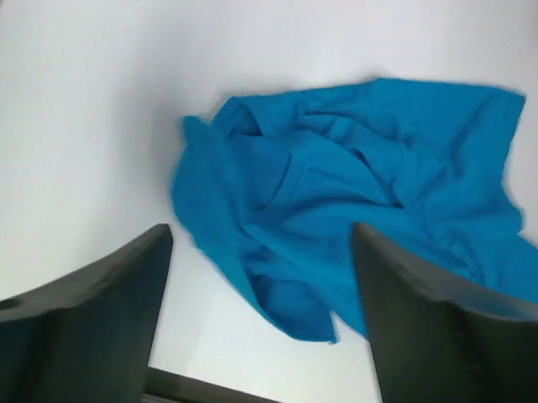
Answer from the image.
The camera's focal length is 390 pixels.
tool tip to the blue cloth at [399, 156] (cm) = 27.6
